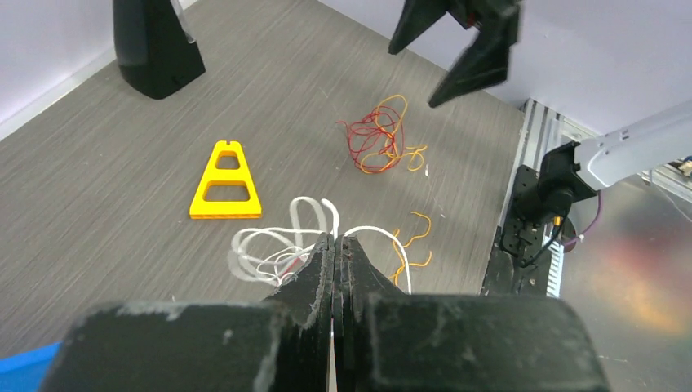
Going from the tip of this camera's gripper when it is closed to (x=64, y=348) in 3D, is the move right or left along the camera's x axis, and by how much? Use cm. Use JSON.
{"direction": "left", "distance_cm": 2.2}

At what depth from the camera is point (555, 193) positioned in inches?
20.92

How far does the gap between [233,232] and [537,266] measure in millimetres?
494

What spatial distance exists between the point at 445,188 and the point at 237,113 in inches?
15.06

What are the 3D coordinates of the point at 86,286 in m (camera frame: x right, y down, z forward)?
(-0.314, 0.108, 0.421)

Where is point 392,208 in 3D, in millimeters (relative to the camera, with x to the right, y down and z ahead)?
(76, 19, 578)

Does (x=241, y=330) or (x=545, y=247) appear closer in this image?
(x=241, y=330)

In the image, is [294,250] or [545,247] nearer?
[294,250]

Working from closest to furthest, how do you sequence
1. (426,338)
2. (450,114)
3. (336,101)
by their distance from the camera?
(426,338) < (336,101) < (450,114)

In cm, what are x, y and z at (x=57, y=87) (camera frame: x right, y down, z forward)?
(-44.0, -16.6, 53.2)

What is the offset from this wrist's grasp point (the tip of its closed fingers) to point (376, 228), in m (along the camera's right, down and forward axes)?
(0.051, 0.031, 0.402)

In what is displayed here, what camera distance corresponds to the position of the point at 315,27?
744mm

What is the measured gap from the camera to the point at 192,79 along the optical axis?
1.964ft

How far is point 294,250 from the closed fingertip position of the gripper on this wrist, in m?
0.367

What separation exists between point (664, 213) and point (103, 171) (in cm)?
104.1

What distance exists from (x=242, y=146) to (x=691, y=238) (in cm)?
90.1

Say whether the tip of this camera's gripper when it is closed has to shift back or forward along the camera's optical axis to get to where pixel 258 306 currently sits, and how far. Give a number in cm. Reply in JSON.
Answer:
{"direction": "back", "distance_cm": 11.6}

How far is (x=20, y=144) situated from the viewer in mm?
481

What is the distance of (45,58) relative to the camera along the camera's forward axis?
1.660 feet

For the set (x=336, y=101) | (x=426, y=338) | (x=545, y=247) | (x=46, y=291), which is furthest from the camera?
(x=336, y=101)

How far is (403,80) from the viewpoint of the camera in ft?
2.403

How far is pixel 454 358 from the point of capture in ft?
0.101

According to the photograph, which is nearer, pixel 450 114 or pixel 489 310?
pixel 489 310

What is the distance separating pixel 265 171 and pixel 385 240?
217 millimetres

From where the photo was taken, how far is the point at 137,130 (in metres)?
0.533

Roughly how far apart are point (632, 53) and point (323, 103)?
583 millimetres

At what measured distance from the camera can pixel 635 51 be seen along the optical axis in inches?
25.43
